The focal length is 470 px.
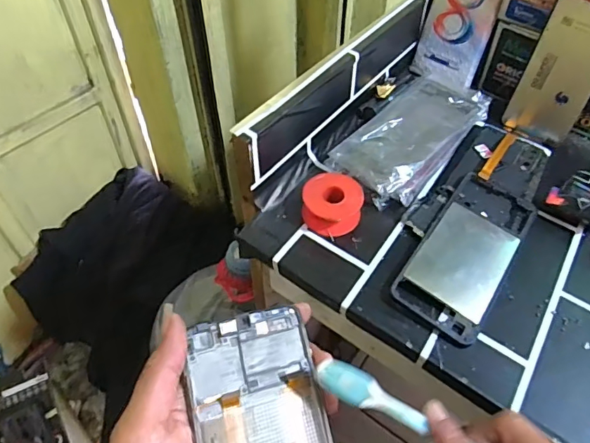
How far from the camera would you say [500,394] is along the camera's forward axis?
1.145ft

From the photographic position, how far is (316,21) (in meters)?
0.989

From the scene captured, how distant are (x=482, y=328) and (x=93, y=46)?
2.652ft

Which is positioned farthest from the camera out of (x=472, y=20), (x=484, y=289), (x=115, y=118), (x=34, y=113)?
(x=115, y=118)

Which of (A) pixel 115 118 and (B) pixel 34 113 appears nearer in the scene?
(B) pixel 34 113

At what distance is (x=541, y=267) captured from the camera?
0.405 metres

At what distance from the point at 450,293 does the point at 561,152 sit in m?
0.232

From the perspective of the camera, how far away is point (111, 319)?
1011mm

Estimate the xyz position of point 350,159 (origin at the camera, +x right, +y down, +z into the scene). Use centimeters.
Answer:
(5.4, -6.1, 44.2)

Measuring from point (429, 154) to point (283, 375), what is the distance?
0.266 meters

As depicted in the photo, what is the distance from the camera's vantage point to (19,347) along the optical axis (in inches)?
45.20

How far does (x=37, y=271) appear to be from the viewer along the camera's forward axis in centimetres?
100.0

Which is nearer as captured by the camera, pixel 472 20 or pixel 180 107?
pixel 472 20

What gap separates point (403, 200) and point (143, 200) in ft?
2.244

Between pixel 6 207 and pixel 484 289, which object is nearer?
pixel 484 289

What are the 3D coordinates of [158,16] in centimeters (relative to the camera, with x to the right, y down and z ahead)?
(-21.6, -33.0, 74.1)

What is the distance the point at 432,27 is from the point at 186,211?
69.9 cm

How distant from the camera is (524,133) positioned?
1.688 feet

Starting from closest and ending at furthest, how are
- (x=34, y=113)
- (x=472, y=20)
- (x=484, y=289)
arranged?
(x=484, y=289), (x=472, y=20), (x=34, y=113)

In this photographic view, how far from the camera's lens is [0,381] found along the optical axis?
0.980m

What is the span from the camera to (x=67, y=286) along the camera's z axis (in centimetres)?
100.8

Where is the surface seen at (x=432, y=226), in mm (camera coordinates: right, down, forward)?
(125, 2, 422)

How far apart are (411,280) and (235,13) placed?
2.191ft
